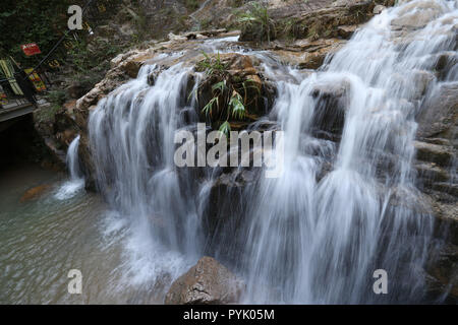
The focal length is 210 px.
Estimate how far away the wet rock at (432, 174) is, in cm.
216.4
